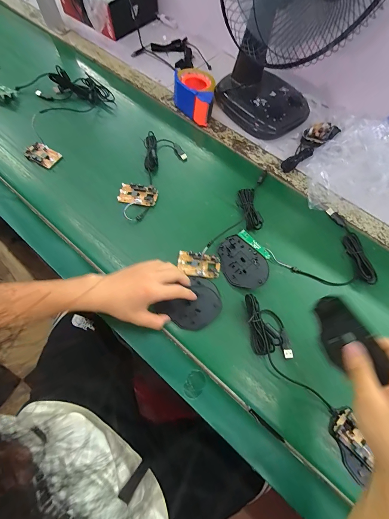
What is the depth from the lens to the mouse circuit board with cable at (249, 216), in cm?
50.8
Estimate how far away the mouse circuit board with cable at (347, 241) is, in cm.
48.8
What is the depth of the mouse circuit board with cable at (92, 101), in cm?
61.4
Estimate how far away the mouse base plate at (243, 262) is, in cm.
47.1
